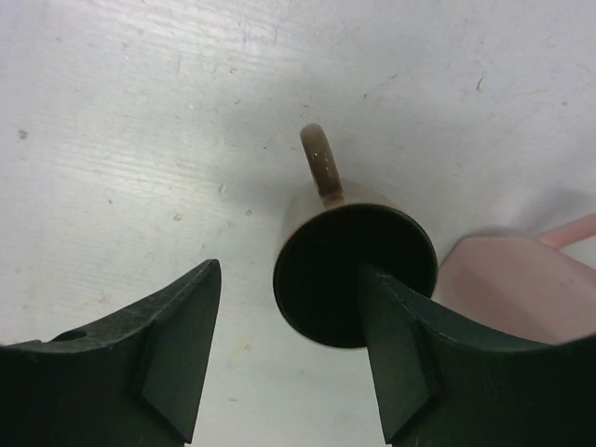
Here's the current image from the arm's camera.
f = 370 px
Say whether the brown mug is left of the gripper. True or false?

False

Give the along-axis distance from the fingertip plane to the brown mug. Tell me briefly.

Something like 0.9 cm.

